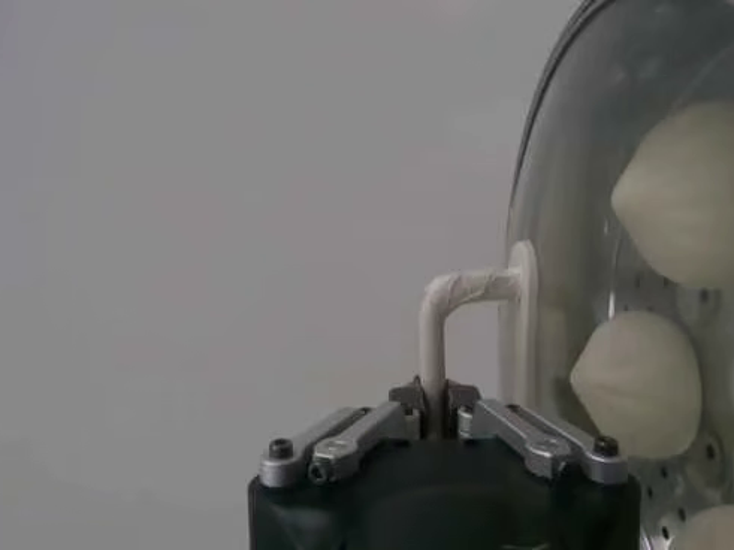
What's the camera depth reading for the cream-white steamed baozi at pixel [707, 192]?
Close to 7.3 inches.
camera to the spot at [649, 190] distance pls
About 8.3 inches.
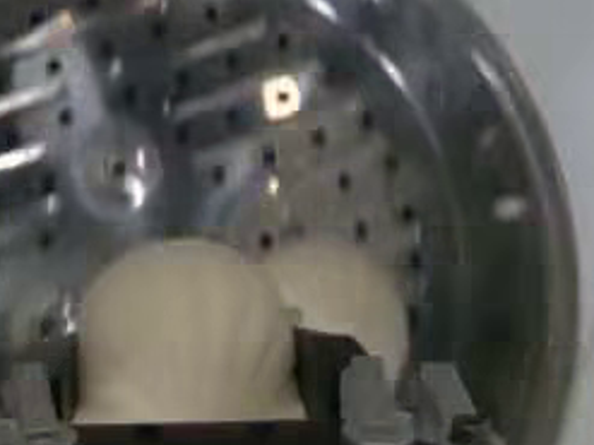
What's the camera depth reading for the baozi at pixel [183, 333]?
Close to 8.8 inches.
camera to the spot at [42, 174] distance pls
About 12.9 inches.
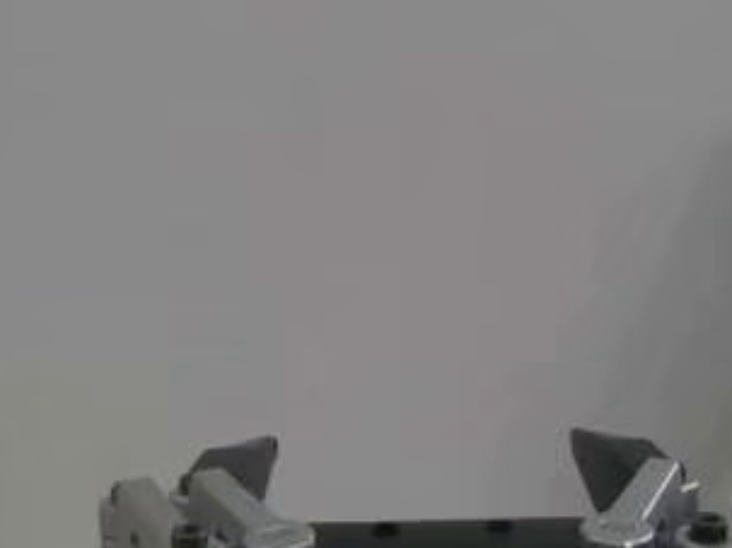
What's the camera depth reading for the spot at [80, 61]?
Close to 23.8 inches.
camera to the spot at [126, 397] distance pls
About 23.4 inches.
